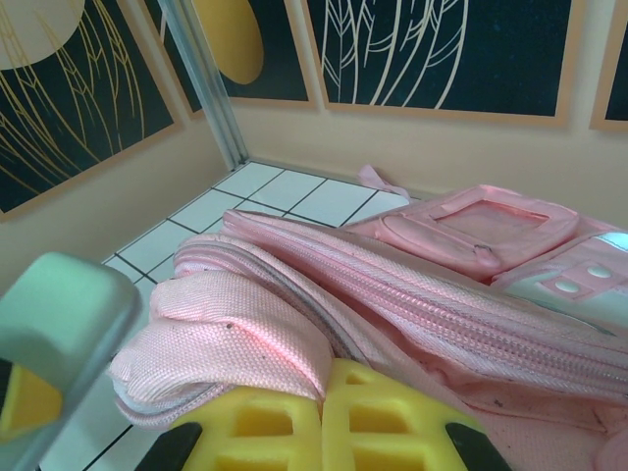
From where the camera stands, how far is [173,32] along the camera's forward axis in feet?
2.200

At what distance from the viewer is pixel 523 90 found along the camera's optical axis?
15.75 inches

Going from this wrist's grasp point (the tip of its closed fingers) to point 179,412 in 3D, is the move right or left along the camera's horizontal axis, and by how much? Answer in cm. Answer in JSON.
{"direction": "left", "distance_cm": 3.0}

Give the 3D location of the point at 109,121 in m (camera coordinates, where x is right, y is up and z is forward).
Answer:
(-0.339, 0.196, 0.637)

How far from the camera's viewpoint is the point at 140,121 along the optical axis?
0.674 meters

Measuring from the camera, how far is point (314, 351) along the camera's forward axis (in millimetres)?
80

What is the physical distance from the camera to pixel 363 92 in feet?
1.749

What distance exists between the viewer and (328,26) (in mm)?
509

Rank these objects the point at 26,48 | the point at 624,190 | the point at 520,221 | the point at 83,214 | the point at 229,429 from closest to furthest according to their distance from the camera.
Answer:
the point at 229,429 < the point at 520,221 < the point at 624,190 < the point at 26,48 < the point at 83,214

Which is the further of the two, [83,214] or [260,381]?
[83,214]

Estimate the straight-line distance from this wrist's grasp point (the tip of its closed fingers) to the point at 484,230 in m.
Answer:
0.290

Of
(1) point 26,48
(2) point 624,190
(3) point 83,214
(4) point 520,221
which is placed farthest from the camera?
(3) point 83,214

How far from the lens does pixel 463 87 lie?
439 millimetres

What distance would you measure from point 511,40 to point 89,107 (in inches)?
23.58

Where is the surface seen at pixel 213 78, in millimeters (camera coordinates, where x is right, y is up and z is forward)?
(-189, 303, 728)

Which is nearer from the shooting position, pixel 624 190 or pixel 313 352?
pixel 313 352

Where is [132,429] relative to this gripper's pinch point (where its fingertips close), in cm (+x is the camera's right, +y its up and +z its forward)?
(-17.2, -14.4, 26.7)

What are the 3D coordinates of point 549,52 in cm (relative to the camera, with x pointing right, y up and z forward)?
(22.5, 17.8, 36.5)

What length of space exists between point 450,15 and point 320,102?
0.239m

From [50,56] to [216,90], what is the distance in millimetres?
268

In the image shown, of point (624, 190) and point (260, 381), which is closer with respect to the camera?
point (260, 381)

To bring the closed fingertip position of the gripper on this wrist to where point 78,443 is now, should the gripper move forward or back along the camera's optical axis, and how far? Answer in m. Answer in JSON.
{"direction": "forward", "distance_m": 0.270}

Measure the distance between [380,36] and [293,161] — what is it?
1.004 ft

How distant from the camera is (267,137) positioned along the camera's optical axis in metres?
0.743

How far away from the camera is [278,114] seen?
68.2 centimetres

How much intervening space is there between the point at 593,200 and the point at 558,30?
18.1 centimetres

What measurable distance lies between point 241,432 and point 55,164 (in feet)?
2.199
